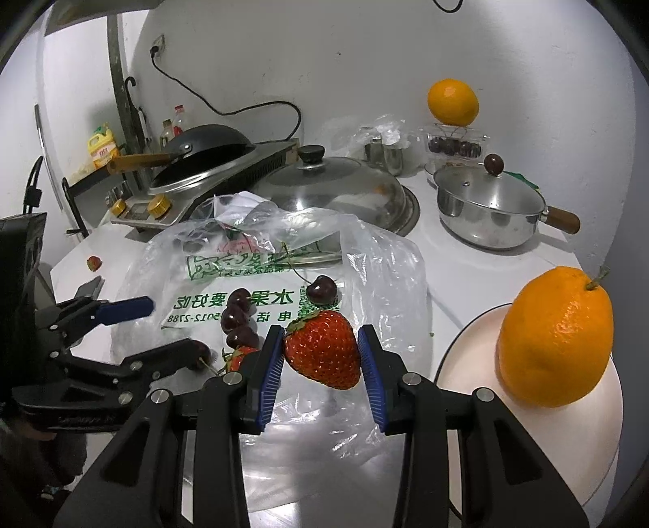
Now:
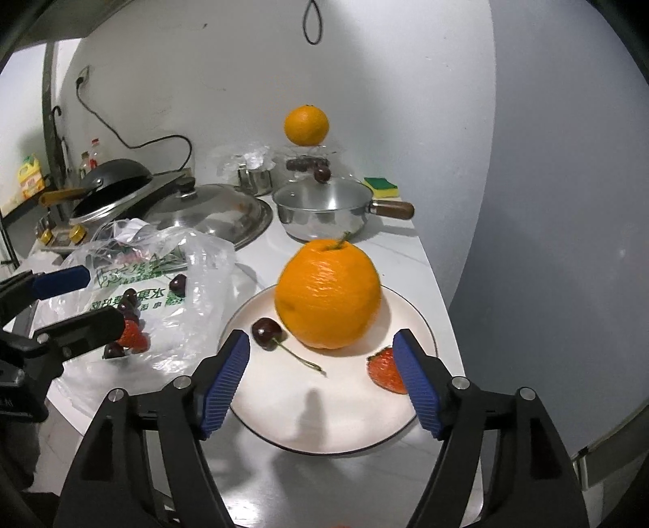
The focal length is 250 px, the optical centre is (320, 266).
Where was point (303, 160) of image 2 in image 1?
[450, 142]
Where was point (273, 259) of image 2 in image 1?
[441, 264]
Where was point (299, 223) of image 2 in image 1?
[467, 220]
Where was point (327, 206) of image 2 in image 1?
[491, 204]
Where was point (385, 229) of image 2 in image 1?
[543, 239]
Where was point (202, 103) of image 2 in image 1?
[312, 67]
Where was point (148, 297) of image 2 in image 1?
[268, 302]
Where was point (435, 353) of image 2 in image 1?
[621, 408]
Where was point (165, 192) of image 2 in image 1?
[273, 162]
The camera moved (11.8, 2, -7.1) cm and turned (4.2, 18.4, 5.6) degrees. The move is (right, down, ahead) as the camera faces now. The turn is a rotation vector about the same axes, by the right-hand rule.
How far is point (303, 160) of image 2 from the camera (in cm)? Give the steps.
Match in image 1: (450, 142)
Lens distortion: too large to triangulate
Depth ≈ 50.4 cm
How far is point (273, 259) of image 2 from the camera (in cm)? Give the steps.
Match in image 1: (441, 264)
Lens distortion: too large to triangulate
Depth ≈ 36.7 cm
